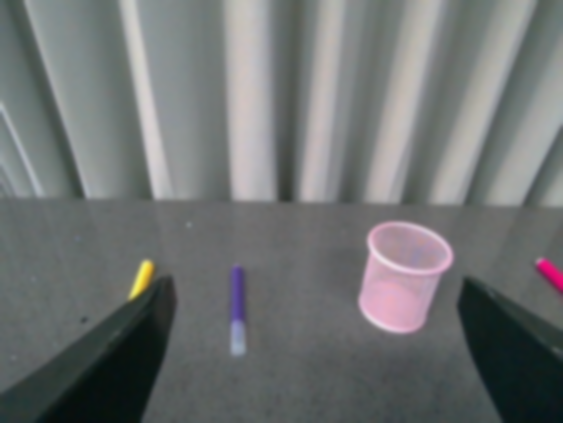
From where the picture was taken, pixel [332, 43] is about 51 cm away.
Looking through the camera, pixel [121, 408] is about 7 cm away.
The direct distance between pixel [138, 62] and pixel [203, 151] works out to 17 cm.
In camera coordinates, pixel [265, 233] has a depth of 57 cm.
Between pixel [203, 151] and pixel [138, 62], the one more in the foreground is pixel [138, 62].
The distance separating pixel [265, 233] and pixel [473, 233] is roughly 35 cm.
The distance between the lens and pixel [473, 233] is 59 cm.
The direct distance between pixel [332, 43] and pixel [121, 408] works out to 54 cm.
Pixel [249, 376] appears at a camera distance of 35 cm.
